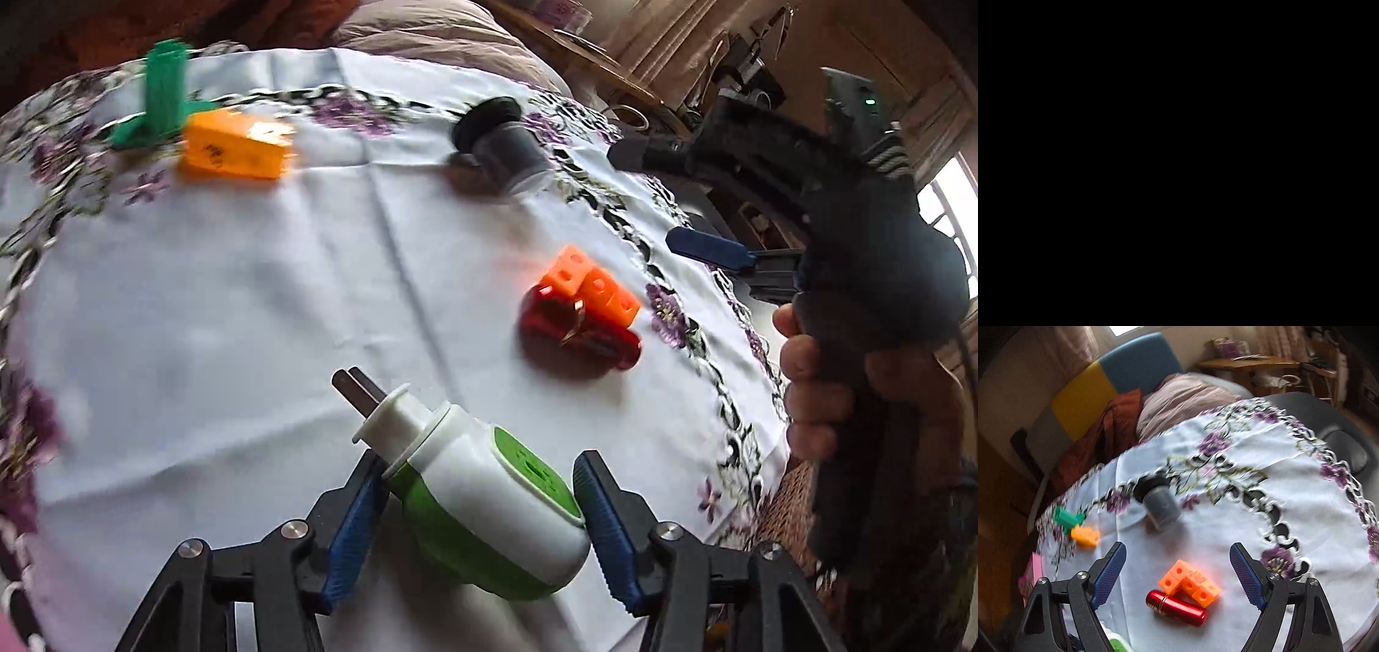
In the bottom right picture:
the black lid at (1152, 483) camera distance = 20.4 cm
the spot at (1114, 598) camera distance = 18.0 cm
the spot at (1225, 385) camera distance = 42.1 cm
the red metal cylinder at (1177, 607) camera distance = 13.2 cm
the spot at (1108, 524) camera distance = 26.0 cm
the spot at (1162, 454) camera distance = 30.4 cm
